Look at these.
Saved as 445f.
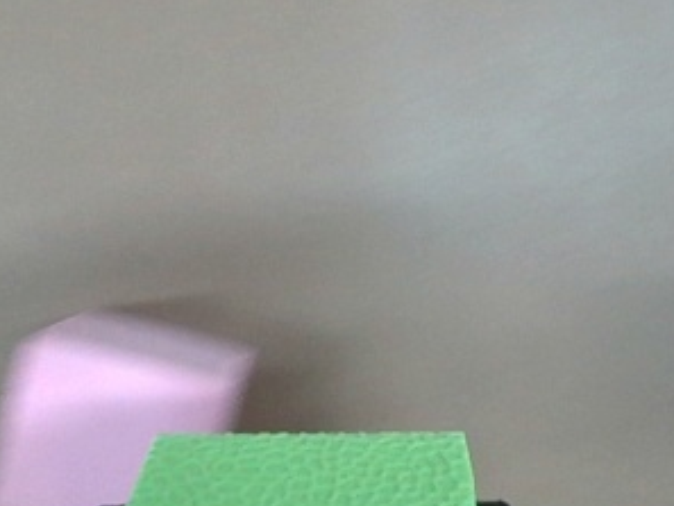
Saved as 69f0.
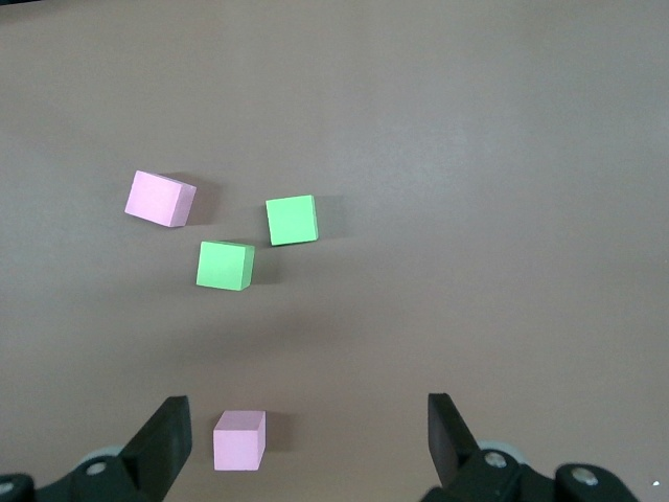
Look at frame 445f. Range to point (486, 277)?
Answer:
Somewhere near 33.5 centimeters.
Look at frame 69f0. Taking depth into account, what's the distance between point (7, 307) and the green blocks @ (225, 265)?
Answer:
Roughly 36.4 centimeters.
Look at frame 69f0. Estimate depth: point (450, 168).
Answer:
Roughly 58.2 centimeters from the viewpoint.
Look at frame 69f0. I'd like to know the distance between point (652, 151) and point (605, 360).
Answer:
My estimate is 31.4 centimeters.
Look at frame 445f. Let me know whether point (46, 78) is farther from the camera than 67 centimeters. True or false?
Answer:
false
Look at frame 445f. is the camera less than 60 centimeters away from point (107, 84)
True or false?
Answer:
true
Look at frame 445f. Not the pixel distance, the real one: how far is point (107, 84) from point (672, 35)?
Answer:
About 21.6 centimeters, straight-line.
